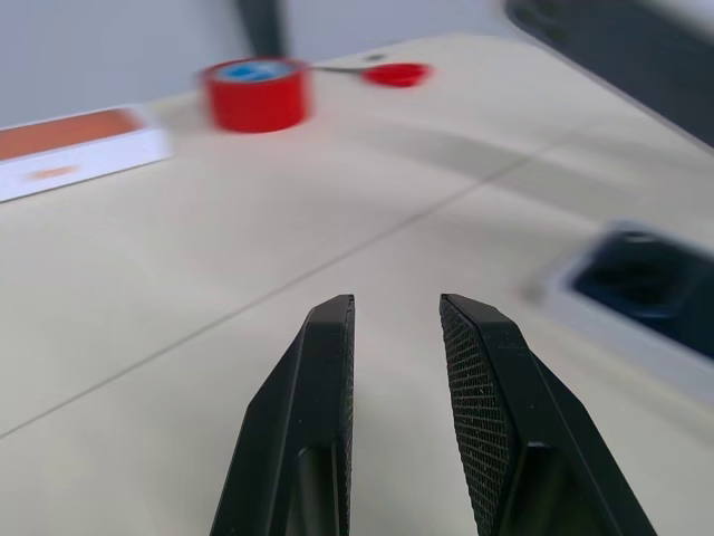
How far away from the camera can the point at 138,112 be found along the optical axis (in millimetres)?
400

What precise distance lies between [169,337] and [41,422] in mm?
58

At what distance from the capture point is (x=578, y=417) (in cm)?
6.2

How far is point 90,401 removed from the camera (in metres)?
0.181

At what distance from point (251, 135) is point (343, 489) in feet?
1.324

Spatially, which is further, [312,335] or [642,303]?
[642,303]

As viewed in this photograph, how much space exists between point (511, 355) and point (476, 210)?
0.242 meters

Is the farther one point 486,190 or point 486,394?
point 486,190

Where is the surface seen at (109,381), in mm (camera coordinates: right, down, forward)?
(-107, 49, 189)

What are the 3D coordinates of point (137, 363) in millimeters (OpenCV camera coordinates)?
(-99, 42, 197)

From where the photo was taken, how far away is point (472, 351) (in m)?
0.075

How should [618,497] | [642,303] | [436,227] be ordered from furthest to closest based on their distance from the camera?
[436,227] → [642,303] → [618,497]

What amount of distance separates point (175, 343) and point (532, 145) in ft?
1.080

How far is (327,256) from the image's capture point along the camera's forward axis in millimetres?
260

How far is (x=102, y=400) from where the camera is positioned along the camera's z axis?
18.2 cm

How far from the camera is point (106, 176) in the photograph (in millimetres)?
352

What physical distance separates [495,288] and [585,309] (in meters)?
0.047

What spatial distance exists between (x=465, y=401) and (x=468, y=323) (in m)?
0.014

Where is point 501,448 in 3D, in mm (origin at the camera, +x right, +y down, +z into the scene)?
(20, 25, 62)

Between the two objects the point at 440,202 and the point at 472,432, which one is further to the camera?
the point at 440,202

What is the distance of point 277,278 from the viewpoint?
0.800ft

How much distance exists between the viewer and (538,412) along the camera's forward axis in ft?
0.202

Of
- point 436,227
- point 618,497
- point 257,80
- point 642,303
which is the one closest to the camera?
point 618,497
